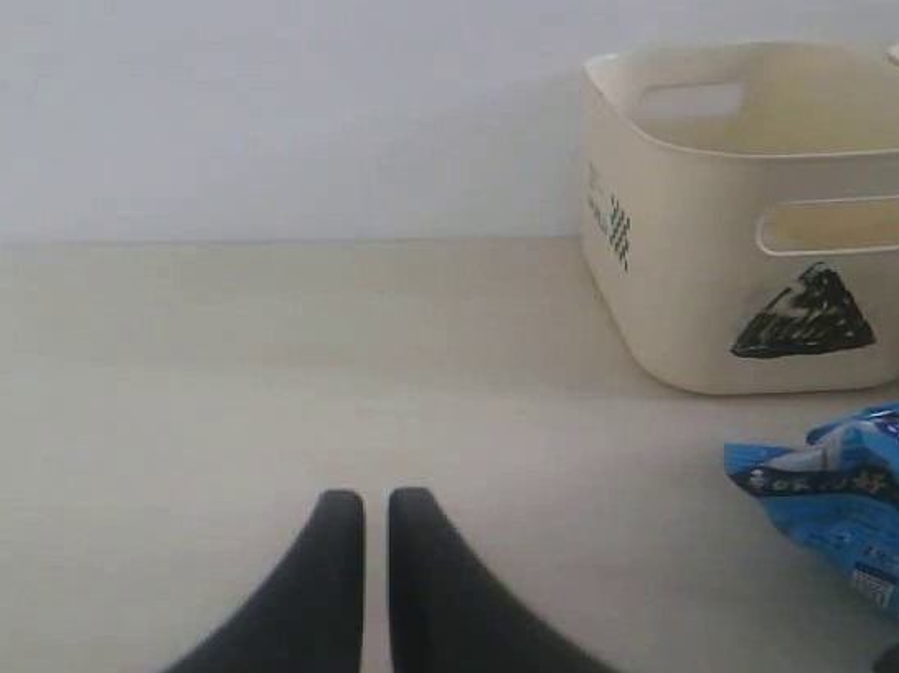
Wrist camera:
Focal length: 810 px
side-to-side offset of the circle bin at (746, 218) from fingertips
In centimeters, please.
Roughly 17.0 cm to the right.
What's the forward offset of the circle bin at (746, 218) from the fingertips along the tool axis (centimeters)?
Around 28.0 cm to go.
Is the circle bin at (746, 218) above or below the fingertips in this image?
The circle bin at (746, 218) appears above the fingertips in the image.
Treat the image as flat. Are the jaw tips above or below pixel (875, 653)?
The jaw tips appear above pixel (875, 653) in the image.
